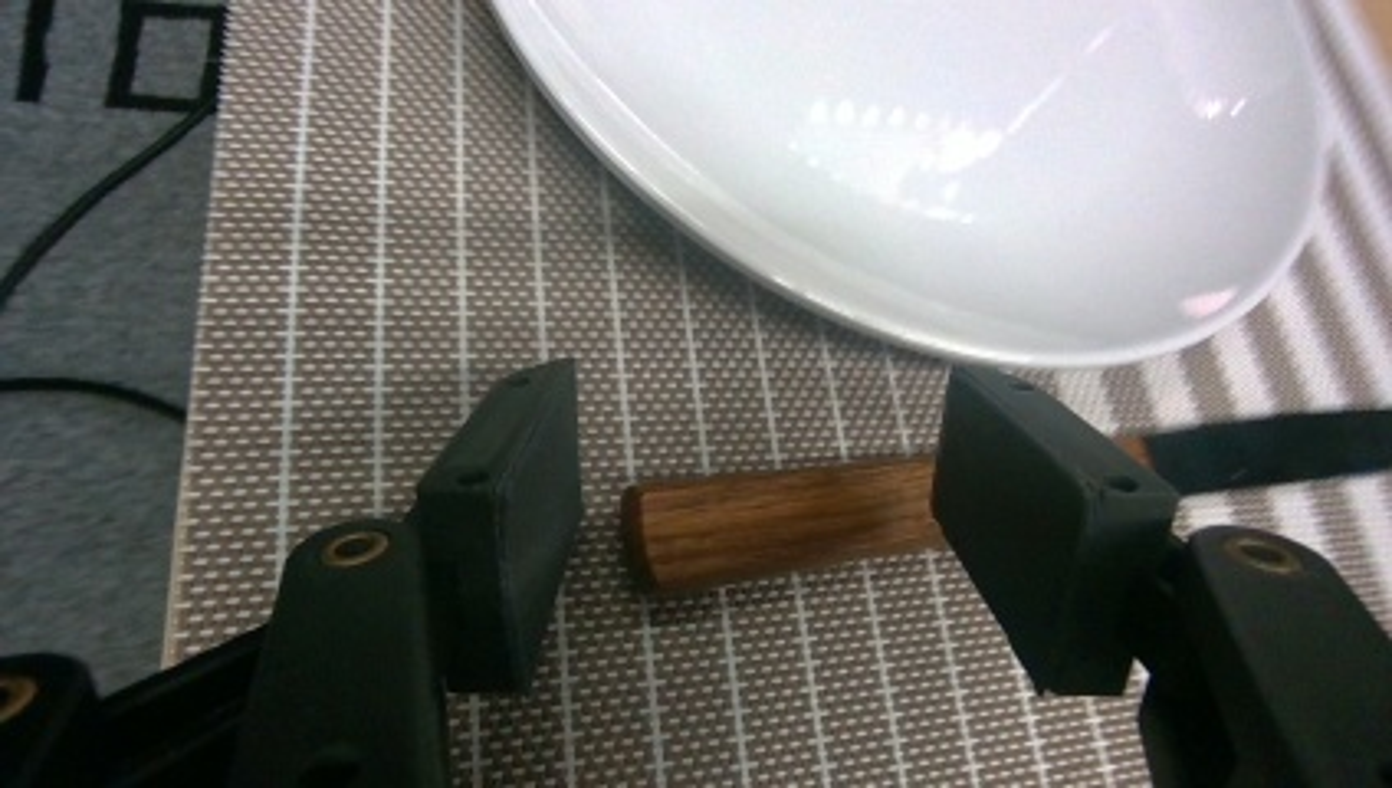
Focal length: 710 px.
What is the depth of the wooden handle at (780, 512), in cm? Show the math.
True size ≈ 1.5 cm
Endpoints: (776, 472), (786, 570)
Size in the image = √((786 - 776)² + (570 - 472)²) = 99 px
Depth = focal length × true size / size in the image = 710 × 1.5 / 99 = 10.8 cm
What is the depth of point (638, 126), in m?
0.116
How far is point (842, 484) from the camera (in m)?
0.111
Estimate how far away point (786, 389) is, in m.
0.127
